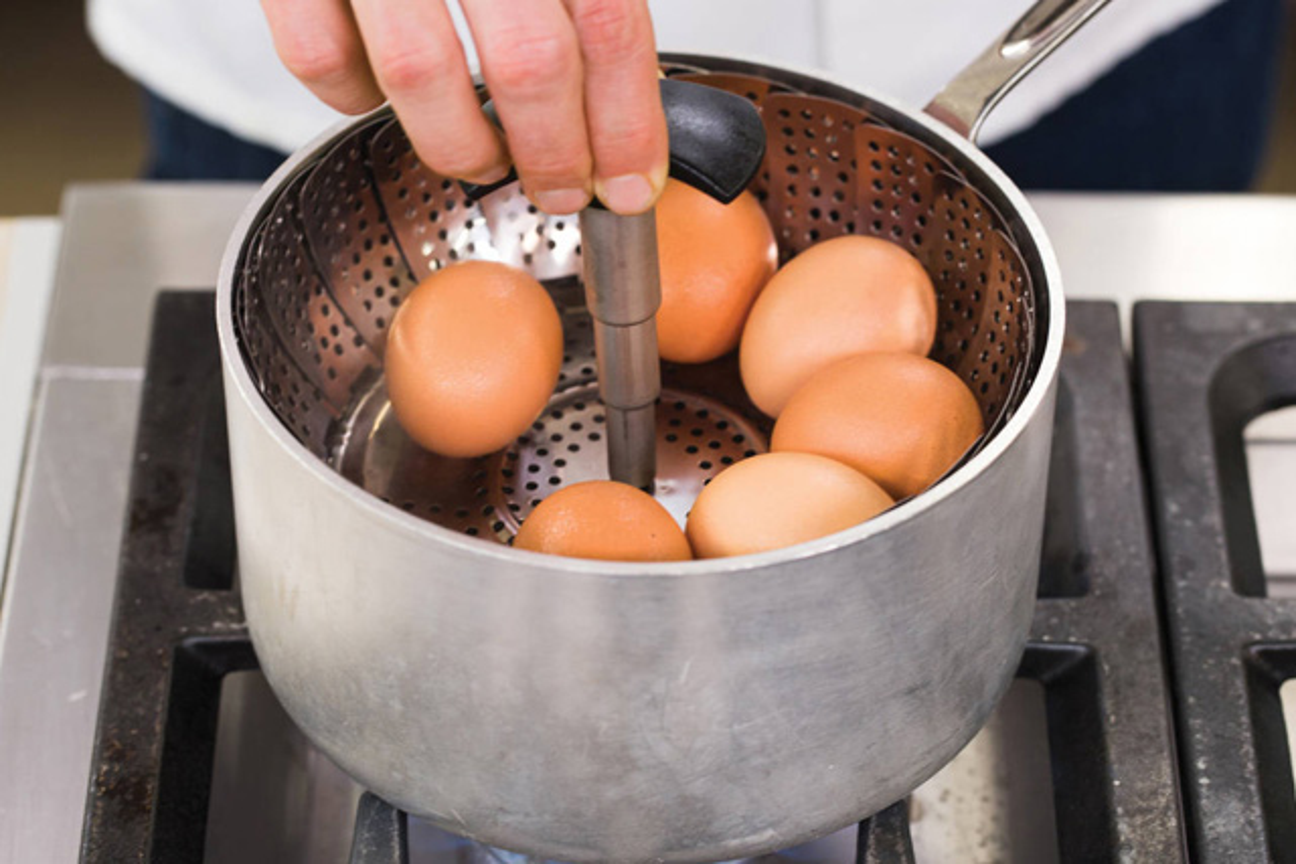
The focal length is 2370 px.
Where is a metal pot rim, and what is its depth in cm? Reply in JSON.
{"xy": [612, 565], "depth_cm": 51.2}
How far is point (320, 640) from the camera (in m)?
0.567
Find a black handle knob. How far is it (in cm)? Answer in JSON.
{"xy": [695, 140], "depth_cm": 57.4}
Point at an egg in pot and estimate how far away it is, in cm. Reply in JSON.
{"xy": [883, 419], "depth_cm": 60.6}
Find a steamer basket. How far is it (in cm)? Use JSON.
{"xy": [703, 409], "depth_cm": 68.9}
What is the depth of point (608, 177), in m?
0.558
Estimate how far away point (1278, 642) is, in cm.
66.6
